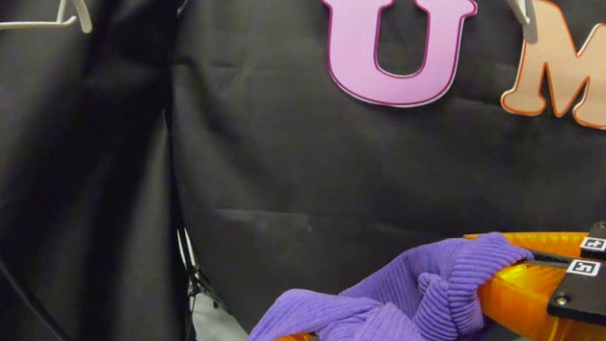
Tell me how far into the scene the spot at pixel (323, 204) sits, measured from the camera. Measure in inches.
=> about 21in
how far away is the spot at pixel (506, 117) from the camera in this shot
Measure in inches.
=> about 17in
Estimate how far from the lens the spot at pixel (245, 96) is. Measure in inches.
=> about 20in
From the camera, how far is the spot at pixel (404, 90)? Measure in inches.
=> about 18in
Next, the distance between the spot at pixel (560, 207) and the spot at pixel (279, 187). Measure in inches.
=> about 21in
